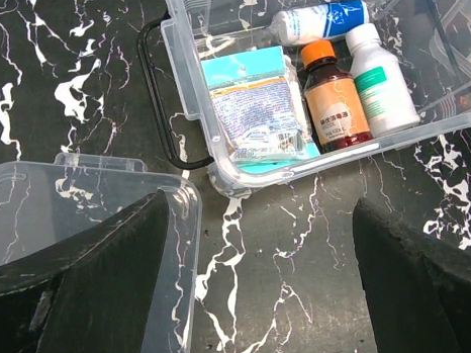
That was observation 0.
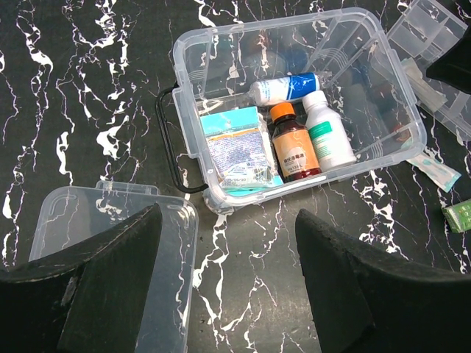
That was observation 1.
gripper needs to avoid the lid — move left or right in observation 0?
Right.
